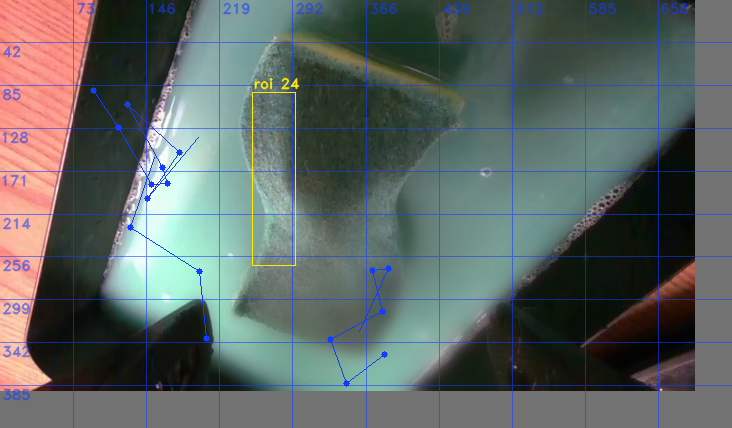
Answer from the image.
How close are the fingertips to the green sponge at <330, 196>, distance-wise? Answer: 5.3 cm
